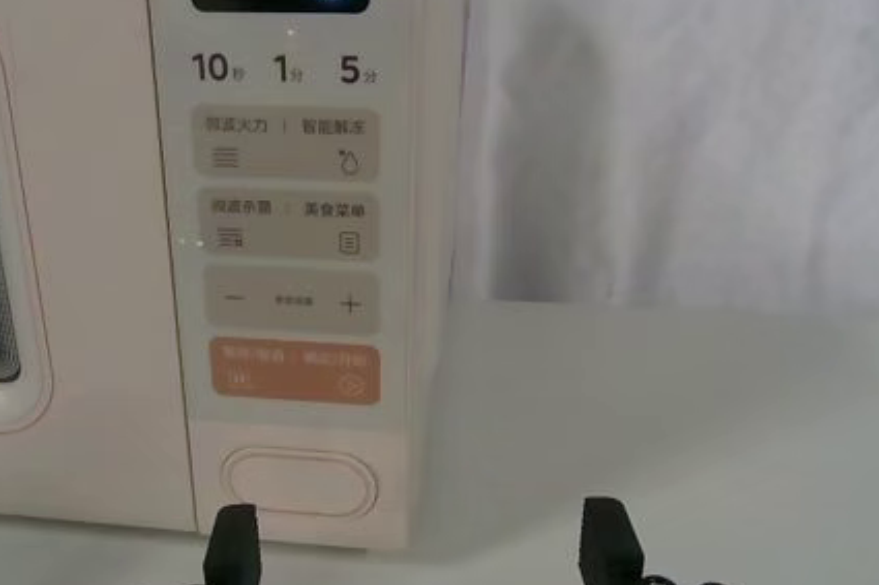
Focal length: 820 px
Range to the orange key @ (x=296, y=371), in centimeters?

27.9 cm

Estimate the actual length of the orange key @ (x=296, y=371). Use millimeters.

58 mm

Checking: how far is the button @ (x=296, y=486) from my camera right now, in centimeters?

29.7 cm

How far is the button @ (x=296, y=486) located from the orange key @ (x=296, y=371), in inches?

1.9 in

